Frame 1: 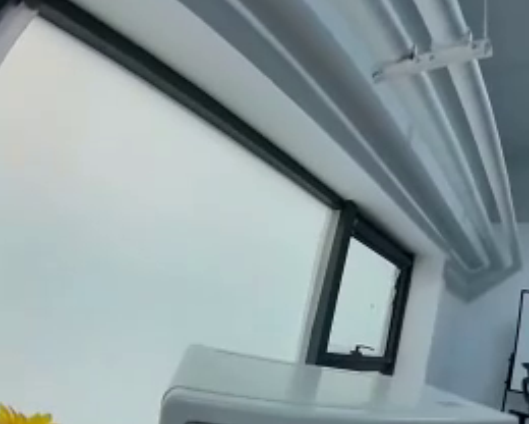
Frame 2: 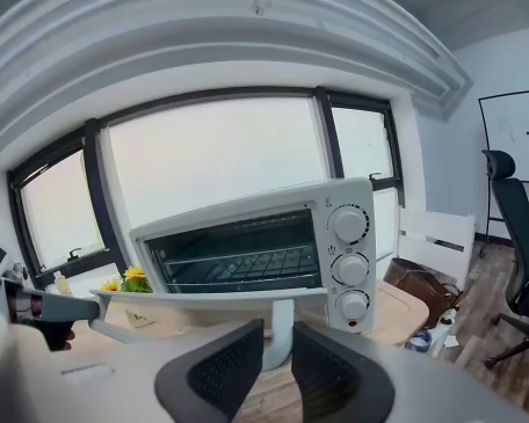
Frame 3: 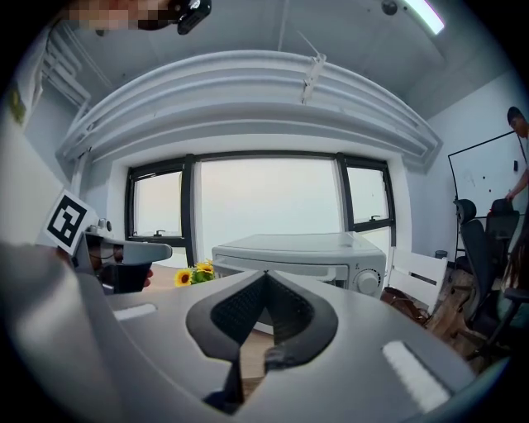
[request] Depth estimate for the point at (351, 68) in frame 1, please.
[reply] 1.1 metres.
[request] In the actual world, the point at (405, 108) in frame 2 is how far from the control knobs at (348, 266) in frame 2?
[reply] 2.1 metres.
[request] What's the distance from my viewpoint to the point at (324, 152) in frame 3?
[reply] 1.3 metres.
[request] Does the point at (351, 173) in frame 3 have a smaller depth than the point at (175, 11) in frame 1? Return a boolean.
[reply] False
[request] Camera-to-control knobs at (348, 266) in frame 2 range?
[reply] 0.2 metres.
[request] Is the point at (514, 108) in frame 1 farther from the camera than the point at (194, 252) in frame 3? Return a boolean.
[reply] True
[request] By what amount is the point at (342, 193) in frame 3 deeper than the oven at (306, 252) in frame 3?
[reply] 1.0 metres.
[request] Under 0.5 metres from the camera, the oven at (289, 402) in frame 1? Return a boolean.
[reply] True
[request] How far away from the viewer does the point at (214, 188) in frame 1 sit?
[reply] 1.3 metres.
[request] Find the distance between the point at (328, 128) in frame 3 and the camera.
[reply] 1.0 metres.
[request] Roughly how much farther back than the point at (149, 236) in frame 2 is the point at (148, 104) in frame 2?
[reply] 0.7 metres.
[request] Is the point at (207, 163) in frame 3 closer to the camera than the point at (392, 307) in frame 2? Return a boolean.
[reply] False
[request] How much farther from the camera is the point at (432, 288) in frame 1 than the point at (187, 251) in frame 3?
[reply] 0.9 metres.
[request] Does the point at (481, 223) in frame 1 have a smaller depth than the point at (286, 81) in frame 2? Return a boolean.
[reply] False
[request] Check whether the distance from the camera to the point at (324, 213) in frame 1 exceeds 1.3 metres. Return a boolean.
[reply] True
